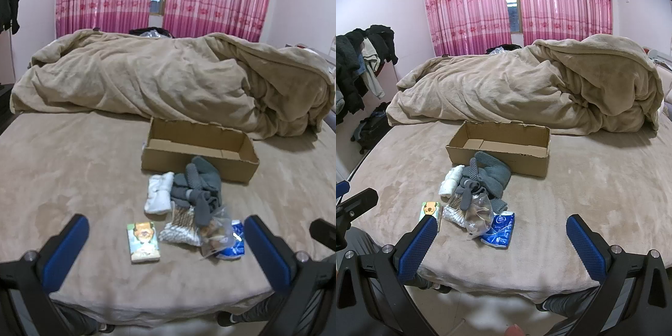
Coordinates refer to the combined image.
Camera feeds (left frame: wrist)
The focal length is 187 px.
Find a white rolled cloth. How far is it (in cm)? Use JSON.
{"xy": [159, 196], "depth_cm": 32.0}
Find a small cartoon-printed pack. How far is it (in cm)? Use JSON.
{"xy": [143, 242], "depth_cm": 27.6}
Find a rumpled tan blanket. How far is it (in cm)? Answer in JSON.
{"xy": [167, 74], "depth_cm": 50.0}
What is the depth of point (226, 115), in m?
0.518
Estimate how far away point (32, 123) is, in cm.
48.4
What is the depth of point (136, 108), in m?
0.524
